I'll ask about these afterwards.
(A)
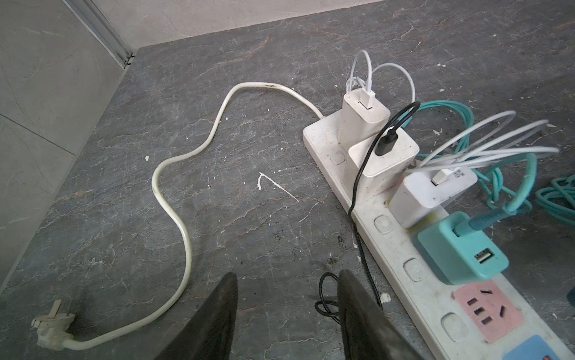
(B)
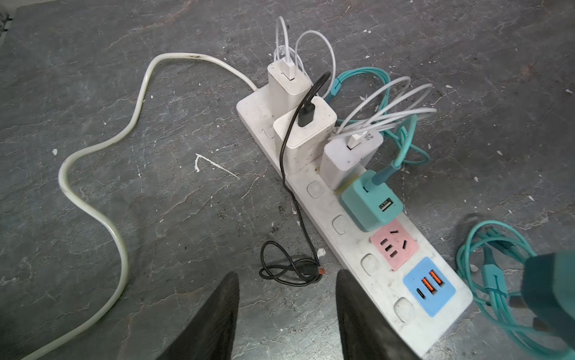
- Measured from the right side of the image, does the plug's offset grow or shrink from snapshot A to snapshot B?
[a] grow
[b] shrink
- a
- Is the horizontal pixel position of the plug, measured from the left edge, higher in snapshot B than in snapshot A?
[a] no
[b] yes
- a
